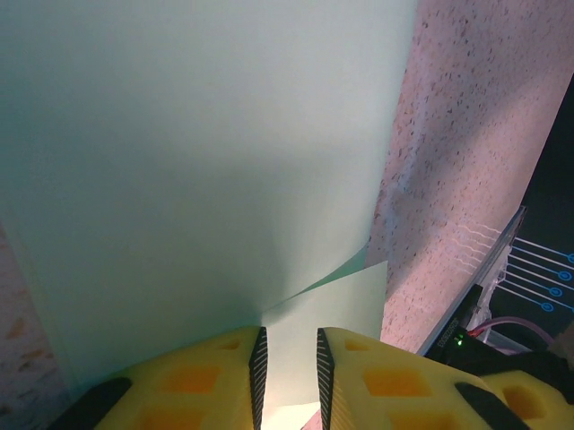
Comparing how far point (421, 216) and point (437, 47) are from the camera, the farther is point (421, 216).
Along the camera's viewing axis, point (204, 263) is 2.9 in out.
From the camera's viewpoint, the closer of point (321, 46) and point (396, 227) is point (321, 46).
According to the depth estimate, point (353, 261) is 5.0 in from the camera.
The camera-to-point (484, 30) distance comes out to 5.6 in.
